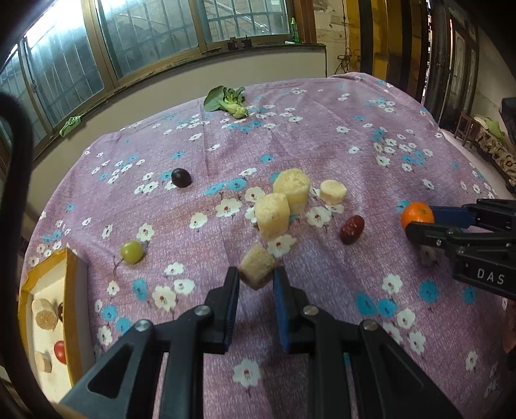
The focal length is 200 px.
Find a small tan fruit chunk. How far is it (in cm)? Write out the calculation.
Location: (257, 270)
Edges: (244, 283), (269, 253)
Size in pixels = √((269 − 244)² + (283 − 253)²) = 39 px
Real size ≈ 2.5 cm
Depth = focal length × real size / size in pixels = 200 × 2.5 / 39 = 12.8 cm
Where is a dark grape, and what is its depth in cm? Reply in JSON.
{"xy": [181, 177], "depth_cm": 23.2}
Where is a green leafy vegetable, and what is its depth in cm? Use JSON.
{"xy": [227, 100], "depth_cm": 37.7}
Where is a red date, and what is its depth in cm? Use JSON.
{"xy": [352, 225], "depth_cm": 15.6}
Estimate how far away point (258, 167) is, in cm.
22.3
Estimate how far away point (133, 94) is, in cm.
81.4
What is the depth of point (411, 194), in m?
0.184
